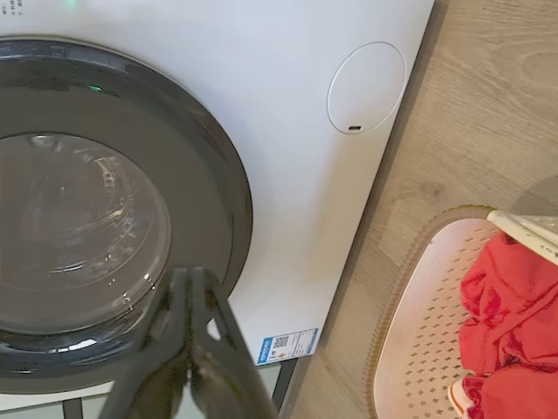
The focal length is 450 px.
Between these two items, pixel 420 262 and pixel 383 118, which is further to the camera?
pixel 383 118

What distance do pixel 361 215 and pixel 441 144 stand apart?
0.155 meters

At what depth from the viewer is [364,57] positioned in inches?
22.32

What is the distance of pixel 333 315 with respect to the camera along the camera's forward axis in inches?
33.22

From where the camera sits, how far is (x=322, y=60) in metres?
0.543

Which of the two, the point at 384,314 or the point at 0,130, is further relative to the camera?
the point at 384,314

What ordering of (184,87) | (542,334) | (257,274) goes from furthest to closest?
(257,274), (184,87), (542,334)

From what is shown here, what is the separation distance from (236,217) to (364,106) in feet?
0.714

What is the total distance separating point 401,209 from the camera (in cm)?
68.2

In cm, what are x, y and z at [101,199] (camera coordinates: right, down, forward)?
(-21.7, -1.2, 52.2)

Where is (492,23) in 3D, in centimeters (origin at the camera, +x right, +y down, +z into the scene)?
(23.2, -20.6, 54.6)

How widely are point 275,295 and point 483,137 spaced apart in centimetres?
35.8

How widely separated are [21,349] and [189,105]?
399mm

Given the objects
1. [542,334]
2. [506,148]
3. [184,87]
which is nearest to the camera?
[542,334]

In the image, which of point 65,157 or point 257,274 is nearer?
point 65,157

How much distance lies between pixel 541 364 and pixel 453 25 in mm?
389

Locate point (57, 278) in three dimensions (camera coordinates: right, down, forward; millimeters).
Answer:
(-291, 92, 549)

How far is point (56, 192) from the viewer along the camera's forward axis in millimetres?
489

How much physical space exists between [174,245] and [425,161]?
0.348m

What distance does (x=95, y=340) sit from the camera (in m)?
0.596

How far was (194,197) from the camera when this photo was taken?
1.721ft

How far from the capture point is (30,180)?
465 millimetres

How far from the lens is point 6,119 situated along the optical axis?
1.258 ft
